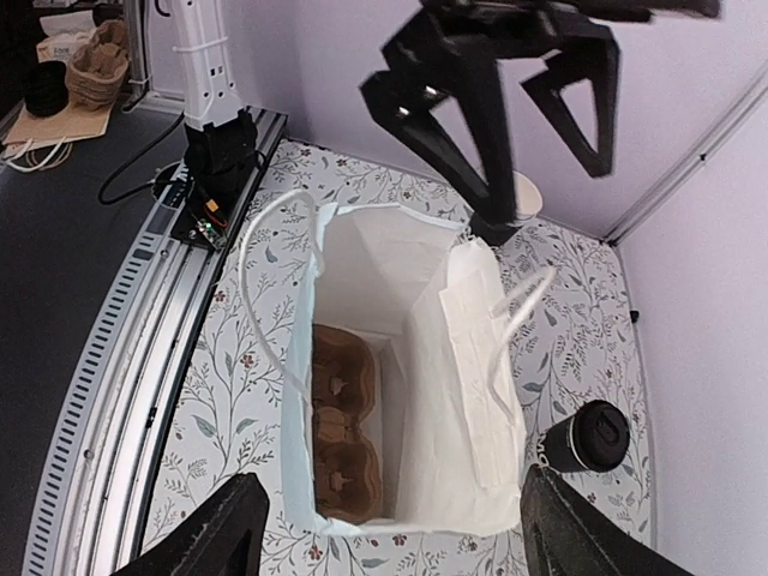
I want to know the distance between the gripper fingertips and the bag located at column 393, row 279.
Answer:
0.270 m
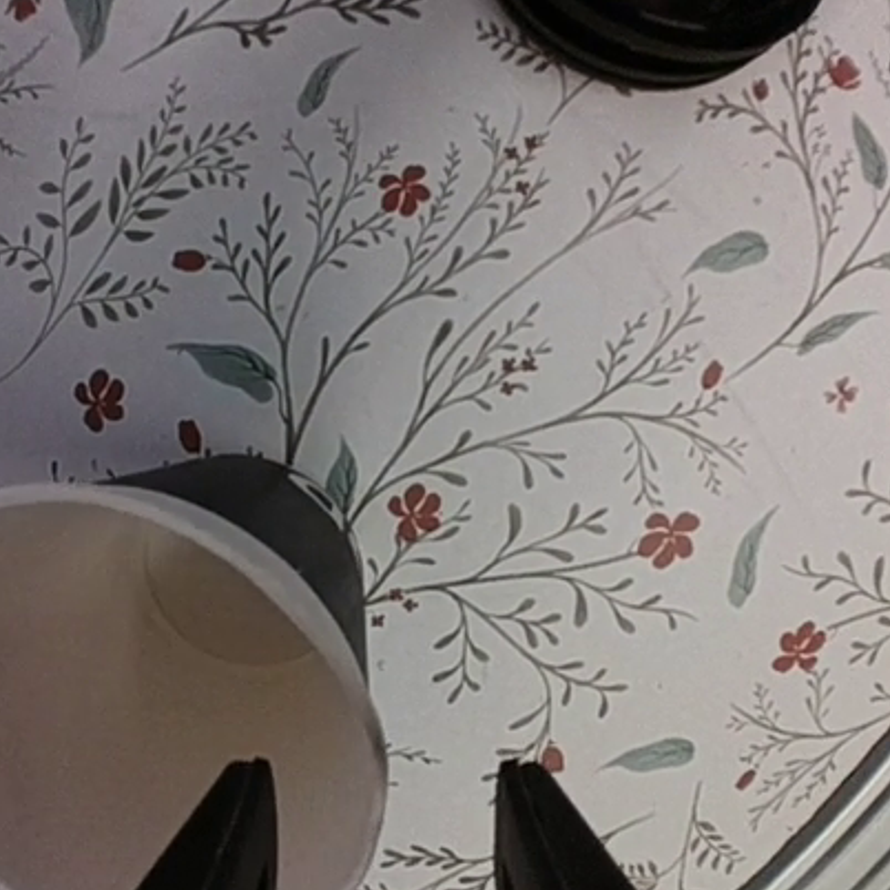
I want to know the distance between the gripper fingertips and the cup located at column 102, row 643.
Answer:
0.106 m
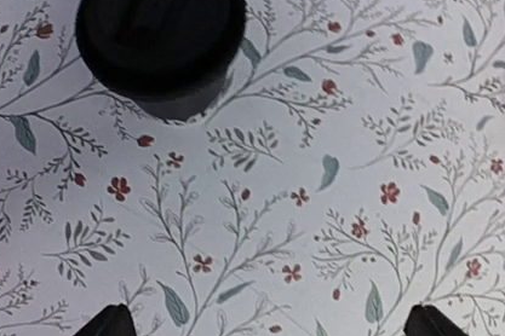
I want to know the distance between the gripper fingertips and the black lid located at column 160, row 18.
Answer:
0.149 m
